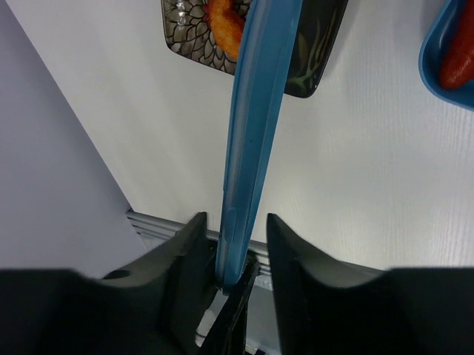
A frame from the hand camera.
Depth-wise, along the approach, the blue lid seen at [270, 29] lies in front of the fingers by 0.5 inches.
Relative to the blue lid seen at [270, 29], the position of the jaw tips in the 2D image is lower.
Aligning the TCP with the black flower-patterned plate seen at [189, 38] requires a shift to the left.
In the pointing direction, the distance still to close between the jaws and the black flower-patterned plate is 10.2 inches.
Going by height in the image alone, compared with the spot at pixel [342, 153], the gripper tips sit lower.
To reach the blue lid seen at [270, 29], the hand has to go right.
